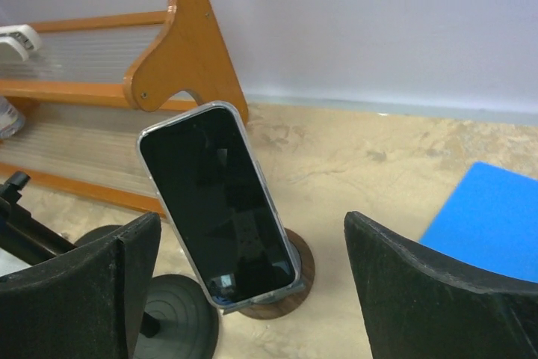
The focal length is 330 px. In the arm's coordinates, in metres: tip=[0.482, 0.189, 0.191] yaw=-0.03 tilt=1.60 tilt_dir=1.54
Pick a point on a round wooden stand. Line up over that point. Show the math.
Round wooden stand: pixel (270, 310)
Going straight down, the gripper lands at: (309, 328)
Gap right in the image ≈ -0.032 m
Gap up in the image ≈ 0.016 m
Image right, in the arm's axes = (cos(yaw), sin(yaw)) = (cos(-0.03), sin(-0.03)) = (1.000, -0.030)
Image up, in the arm's axes = (-sin(yaw), cos(yaw)) = (0.030, 1.000)
Move = gap right * image right + gap up * image up = -0.032 * (1.000, -0.030) + 0.016 * (0.030, 1.000) = (-0.032, 0.017) m
New position = tip + move = (0.482, 0.189) + (-0.032, 0.017) = (0.450, 0.206) m
Length of the move = sqrt((-0.032)^2 + 0.017^2) = 0.036 m
Lined up before the move (within 0.02 m)? 0.036 >= 0.02, so no
